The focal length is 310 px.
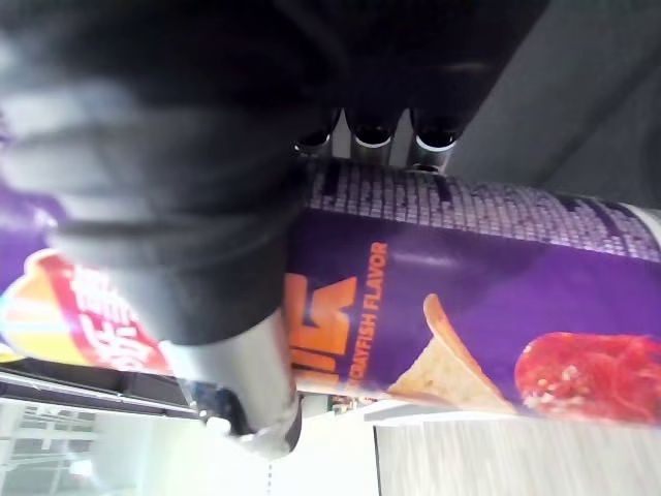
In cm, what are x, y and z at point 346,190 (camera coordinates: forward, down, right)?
(8.7, -1.9, 0.7)

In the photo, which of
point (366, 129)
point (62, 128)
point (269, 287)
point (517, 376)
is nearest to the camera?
point (62, 128)

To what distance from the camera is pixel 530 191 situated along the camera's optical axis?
9.9 cm

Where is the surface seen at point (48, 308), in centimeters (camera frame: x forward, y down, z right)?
(8.2, 1.3, -7.3)

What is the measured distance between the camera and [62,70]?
3.7cm

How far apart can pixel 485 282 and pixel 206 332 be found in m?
0.068

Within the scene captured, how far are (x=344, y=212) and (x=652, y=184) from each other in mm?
426

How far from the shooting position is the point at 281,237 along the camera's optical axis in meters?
0.062

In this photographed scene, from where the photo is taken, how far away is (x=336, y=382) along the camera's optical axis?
0.089 m

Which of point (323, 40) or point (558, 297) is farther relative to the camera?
point (558, 297)

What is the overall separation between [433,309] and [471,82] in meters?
0.054

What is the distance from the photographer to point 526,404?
0.087 meters

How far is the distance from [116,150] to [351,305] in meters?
0.058

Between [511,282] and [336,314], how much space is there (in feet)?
0.151

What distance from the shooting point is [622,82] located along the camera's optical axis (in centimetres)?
33.7

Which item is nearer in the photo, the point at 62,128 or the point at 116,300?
the point at 62,128

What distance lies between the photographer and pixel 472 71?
2.61 inches

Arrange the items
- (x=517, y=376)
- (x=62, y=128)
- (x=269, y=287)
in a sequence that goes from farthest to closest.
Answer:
(x=517, y=376) → (x=269, y=287) → (x=62, y=128)

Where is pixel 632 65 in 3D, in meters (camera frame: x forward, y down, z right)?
(0.320, -0.207, 0.330)

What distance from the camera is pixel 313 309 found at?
0.264 feet

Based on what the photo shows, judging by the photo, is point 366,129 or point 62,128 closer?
point 62,128

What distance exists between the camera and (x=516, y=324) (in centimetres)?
8.1
